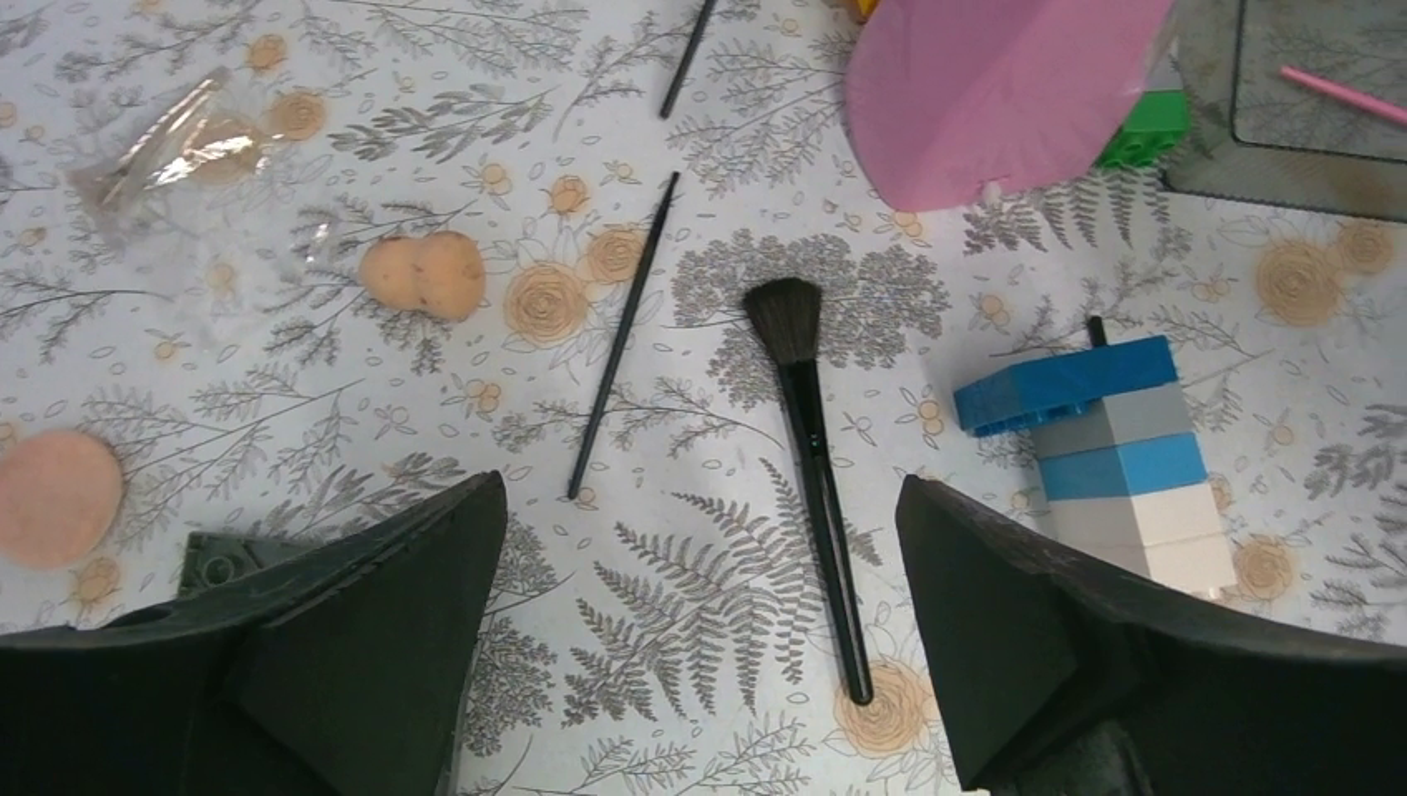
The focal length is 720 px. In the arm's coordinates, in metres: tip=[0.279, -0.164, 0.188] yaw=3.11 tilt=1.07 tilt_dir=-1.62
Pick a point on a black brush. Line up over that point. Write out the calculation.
Black brush: pixel (783, 302)
Going straight down, the gripper lands at: (688, 524)
Error right in the picture ≈ 0.042 m
Error up in the picture ≈ 0.099 m
Picture right, in the arm's axes = (cos(yaw), sin(yaw)) = (cos(3.11), sin(3.11)) = (-1.000, 0.032)
Picture up, in the arm's axes = (-sin(yaw), cos(yaw)) = (-0.032, -1.000)
Move = error right * picture right + error up * picture up = 0.042 * (-1.000, 0.032) + 0.099 * (-0.032, -1.000) = (-0.045, -0.098) m
New position = tip + move = (0.279, -0.164) + (-0.045, -0.098) = (0.234, -0.262) m
Length of the move = sqrt((-0.045)^2 + (-0.098)^2) = 0.108 m
Lined up before moving (within 0.02 m)? 0.108 >= 0.02, so no
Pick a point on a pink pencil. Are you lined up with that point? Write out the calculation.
Pink pencil: pixel (1341, 92)
Going straight down, the gripper lands at: (688, 524)
Error right in the picture ≈ 0.325 m
Error up in the picture ≈ 0.216 m
Picture right, in the arm's axes = (cos(yaw), sin(yaw)) = (cos(3.11), sin(3.11)) = (-1.000, 0.032)
Picture up, in the arm's axes = (-sin(yaw), cos(yaw)) = (-0.032, -1.000)
Move = error right * picture right + error up * picture up = 0.325 * (-1.000, 0.032) + 0.216 * (-0.032, -1.000) = (-0.332, -0.206) m
New position = tip + move = (0.279, -0.164) + (-0.332, -0.206) = (-0.053, -0.370) m
Length of the move = sqrt((-0.332)^2 + (-0.206)^2) = 0.391 m
Lined up (within 0.02 m)? 0.391 >= 0.02, so no
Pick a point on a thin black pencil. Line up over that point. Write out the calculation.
Thin black pencil: pixel (661, 214)
Going straight down, the gripper lands at: (688, 524)
Error right in the picture ≈ -0.015 m
Error up in the picture ≈ 0.148 m
Picture right, in the arm's axes = (cos(yaw), sin(yaw)) = (cos(3.11), sin(3.11)) = (-1.000, 0.032)
Picture up, in the arm's axes = (-sin(yaw), cos(yaw)) = (-0.032, -1.000)
Move = error right * picture right + error up * picture up = -0.015 * (-1.000, 0.032) + 0.148 * (-0.032, -1.000) = (0.010, -0.148) m
New position = tip + move = (0.279, -0.164) + (0.010, -0.148) = (0.289, -0.312) m
Length of the move = sqrt(0.010^2 + (-0.148)^2) = 0.148 m
Lined up before moving (within 0.02 m)? 0.148 >= 0.02, so no
